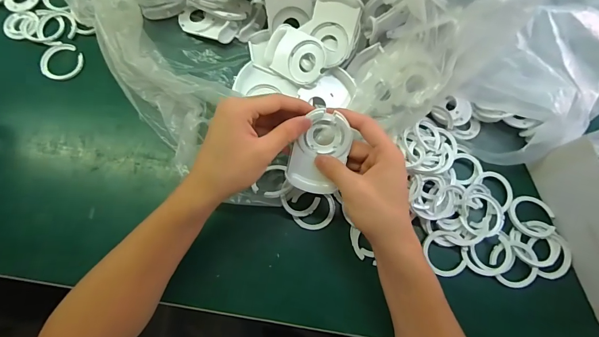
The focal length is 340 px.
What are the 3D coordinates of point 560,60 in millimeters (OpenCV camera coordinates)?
(292, -121, 378)

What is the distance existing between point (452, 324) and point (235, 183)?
23.5 centimetres

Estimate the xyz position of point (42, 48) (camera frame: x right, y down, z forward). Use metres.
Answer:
(-0.341, -0.160, 0.447)

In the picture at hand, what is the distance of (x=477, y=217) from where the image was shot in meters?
0.397

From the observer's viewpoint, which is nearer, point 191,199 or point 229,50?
point 191,199

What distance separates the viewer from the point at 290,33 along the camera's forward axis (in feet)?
1.374

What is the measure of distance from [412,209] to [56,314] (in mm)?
369

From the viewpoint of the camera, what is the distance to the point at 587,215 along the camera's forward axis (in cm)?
35.7

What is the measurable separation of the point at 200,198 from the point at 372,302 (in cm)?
22.1

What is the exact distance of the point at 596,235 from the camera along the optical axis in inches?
13.86

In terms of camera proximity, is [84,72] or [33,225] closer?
[33,225]

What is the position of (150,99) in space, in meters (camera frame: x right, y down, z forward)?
(-0.183, -0.085, 0.415)

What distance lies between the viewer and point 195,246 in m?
0.367

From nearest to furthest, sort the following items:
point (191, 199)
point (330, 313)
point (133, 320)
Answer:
1. point (191, 199)
2. point (133, 320)
3. point (330, 313)

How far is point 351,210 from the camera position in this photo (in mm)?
306

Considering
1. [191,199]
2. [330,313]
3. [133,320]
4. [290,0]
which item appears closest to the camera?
[191,199]

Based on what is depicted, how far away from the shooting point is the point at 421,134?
0.415m

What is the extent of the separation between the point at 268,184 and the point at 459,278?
246 millimetres

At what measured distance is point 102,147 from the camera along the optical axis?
1.348 feet

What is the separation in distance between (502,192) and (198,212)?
35.3 centimetres

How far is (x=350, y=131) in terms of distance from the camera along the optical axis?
32.4cm

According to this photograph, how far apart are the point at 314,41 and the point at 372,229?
23.7 cm

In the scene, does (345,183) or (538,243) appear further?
(538,243)
